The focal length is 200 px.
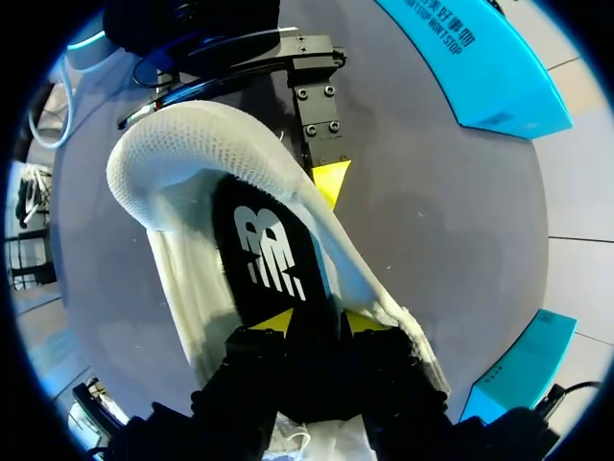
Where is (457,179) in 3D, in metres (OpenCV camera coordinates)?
(0.145, -0.061, 0.173)

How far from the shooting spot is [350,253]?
3.22 inches

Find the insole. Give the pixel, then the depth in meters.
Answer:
(265, 254), 0.109 meters

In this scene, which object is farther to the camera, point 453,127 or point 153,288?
point 453,127

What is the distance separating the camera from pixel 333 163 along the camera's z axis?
9.5 centimetres

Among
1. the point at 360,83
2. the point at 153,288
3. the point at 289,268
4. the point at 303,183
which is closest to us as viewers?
the point at 303,183

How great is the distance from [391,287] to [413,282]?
23 millimetres

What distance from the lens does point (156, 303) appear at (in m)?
0.13

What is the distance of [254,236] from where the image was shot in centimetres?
10.9

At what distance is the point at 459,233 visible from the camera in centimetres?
17.6

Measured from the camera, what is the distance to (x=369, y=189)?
15.8 centimetres

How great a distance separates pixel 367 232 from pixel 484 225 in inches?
6.26

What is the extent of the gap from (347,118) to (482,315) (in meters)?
0.29

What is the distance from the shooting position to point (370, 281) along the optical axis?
0.288 feet

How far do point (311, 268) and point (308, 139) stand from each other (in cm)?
6.5

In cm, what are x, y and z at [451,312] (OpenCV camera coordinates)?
(14.5, 8.5, 17.9)

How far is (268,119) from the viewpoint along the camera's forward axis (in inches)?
5.62

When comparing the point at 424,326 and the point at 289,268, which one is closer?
the point at 289,268
